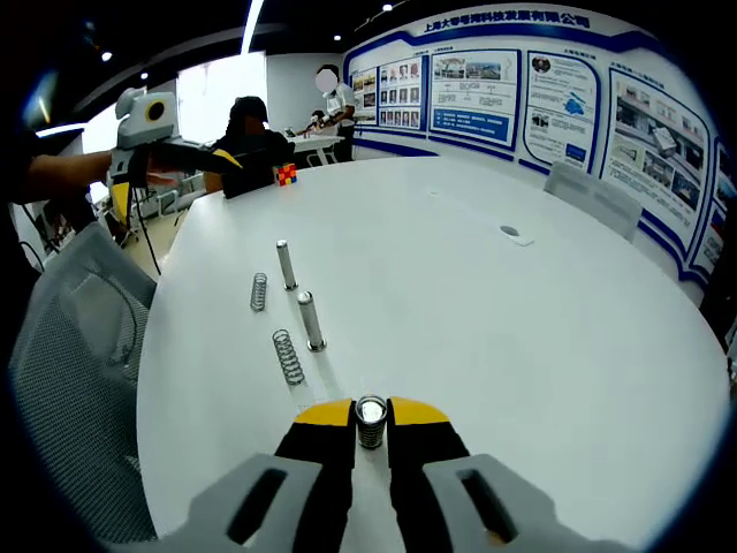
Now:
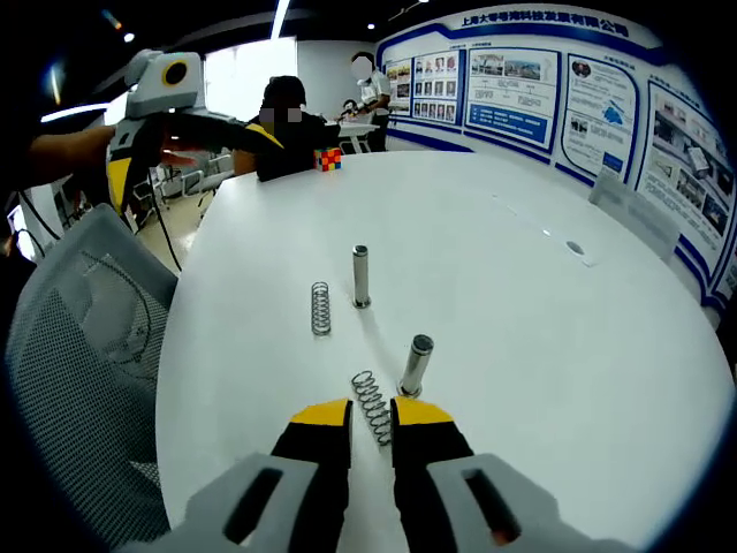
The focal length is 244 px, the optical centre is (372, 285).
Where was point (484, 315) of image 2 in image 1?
[396, 291]
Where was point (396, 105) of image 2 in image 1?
[363, 115]
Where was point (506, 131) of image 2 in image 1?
[469, 133]
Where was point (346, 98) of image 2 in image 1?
[314, 109]
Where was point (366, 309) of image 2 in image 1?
[299, 293]
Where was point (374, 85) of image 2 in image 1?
[339, 97]
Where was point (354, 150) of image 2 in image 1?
[320, 162]
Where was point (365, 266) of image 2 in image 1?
[291, 258]
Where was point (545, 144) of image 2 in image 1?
[507, 142]
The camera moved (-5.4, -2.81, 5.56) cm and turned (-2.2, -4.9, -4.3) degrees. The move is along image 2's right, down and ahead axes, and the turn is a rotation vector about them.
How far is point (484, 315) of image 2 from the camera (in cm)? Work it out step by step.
In image 1: (396, 291)
Lens distortion: too large to triangulate
Depth by eye ~ 20.7 cm
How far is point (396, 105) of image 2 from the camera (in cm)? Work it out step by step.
In image 1: (363, 115)
Lens distortion: too large to triangulate
Depth by eye ~ 325.8 cm
